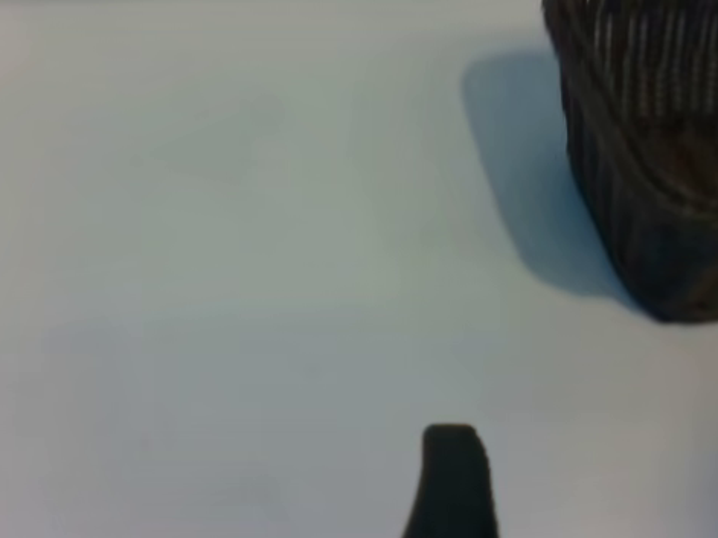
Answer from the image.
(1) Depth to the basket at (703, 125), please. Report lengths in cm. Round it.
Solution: 35 centimeters
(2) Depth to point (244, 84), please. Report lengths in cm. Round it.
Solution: 35 centimeters
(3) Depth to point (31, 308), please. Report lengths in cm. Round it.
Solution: 26 centimeters
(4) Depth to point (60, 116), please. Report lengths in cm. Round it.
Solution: 33 centimeters
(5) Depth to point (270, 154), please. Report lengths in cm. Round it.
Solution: 32 centimeters
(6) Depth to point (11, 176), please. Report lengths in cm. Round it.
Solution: 30 centimeters
